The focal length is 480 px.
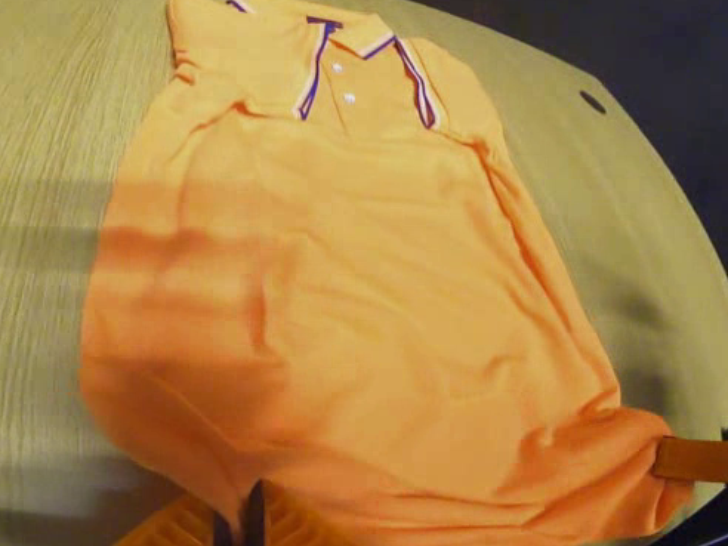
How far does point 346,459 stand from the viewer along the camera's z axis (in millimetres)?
206

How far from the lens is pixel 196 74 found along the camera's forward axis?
308 millimetres

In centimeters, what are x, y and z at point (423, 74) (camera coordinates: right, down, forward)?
(6.9, -21.7, 42.7)

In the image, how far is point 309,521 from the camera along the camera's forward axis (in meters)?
0.12

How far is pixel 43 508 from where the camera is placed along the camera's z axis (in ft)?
0.47

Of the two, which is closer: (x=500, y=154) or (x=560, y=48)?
(x=500, y=154)

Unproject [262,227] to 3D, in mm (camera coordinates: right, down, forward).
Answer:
(-56, -30, 261)

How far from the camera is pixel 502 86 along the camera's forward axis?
1.708 ft

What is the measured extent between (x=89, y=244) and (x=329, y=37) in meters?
0.33

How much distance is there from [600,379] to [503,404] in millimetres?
91

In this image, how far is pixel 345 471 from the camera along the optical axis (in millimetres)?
202

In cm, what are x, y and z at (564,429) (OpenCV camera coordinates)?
(13.2, 10.6, 26.5)

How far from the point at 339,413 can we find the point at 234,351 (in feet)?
0.20

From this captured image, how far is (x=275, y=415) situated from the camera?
0.21m

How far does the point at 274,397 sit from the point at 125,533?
0.10 metres

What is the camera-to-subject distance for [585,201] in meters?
0.44

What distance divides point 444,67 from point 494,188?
191mm

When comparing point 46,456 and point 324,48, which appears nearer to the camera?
point 46,456

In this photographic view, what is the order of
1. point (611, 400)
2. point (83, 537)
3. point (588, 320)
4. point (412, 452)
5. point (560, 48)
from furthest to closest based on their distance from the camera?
point (560, 48), point (588, 320), point (611, 400), point (412, 452), point (83, 537)

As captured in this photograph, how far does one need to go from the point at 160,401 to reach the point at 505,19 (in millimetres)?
790

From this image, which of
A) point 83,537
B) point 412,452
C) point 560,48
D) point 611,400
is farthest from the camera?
point 560,48

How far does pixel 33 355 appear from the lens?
17.6 centimetres

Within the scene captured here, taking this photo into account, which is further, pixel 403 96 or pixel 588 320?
pixel 403 96
